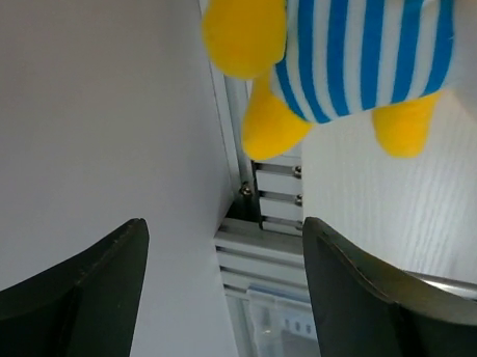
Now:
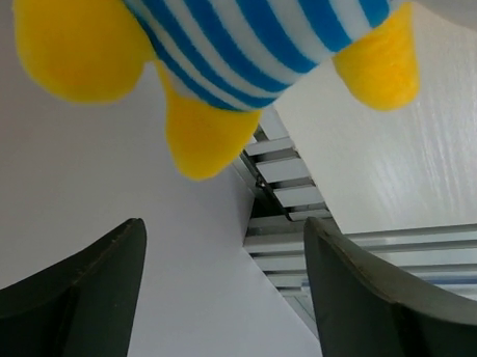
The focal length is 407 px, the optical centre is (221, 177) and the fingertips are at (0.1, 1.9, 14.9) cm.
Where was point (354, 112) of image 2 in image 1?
[359, 155]
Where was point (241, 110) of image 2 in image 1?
[306, 119]
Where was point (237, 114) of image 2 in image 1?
[301, 121]
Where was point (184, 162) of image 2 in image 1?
[248, 144]
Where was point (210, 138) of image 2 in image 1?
[274, 132]
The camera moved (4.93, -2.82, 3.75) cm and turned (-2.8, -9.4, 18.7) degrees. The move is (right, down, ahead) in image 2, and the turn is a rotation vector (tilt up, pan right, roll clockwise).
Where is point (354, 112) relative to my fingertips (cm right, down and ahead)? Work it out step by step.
Same point in image 1: (359, 155)
Lens distortion: small
Without the rotation = (359, 155) rotated by (2.8, 9.4, -18.7) degrees = (419, 75)
Disparity in x = 419 - 354 = 65 px
Pixels from centre = 419 - 221 = 198 px
Depth = (focal length × move right - pixels from centre × move ahead) / disparity = (407 × 4.93 - 198 × 3.75) / 65 = (2006.51 - 742.5) / 65 = 1264.01 / 65 = 19.4 cm
Right of the camera = (x - centre x) × depth / focal length = (354 - 221) × 19.4 / 407 = 6.3 cm
Down from the camera = (y - centre y) × depth / focal length = (112 - 177) × 19.4 / 407 = -3.1 cm
Offset = (right, down, depth) - fingertips = (6.3, -3.1, 19.4) - (0.1, 1.9, 14.9) = (6.2, -5.0, 4.5) cm
If I closed now, would that point be between the fingertips? no
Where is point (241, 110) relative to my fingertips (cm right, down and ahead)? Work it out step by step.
Same point in image 1: (306, 119)
Lens distortion: small
Without the rotation = (306, 119) rotated by (2.8, 9.4, -18.7) degrees = (351, 59)
Disparity in x = 351 - 241 = 110 px
Pixels from centre = 351 - 221 = 130 px
Depth = (focal length × move right - pixels from centre × move ahead) / disparity = (407 × 4.93 - 130 × 3.75) / 110 = (2006.51 - 487.5) / 110 = 1519.01 / 110 = 13.8 cm
Right of the camera = (x - centre x) × depth / focal length = (241 - 221) × 13.8 / 407 = 0.7 cm
Down from the camera = (y - centre y) × depth / focal length = (110 - 177) × 13.8 / 407 = -2.3 cm
Offset = (right, down, depth) - fingertips = (0.7, -2.3, 13.8) - (0.1, 1.9, 14.9) = (0.6, -4.2, -1.1) cm
If I closed now, would that point be between the fingertips? no
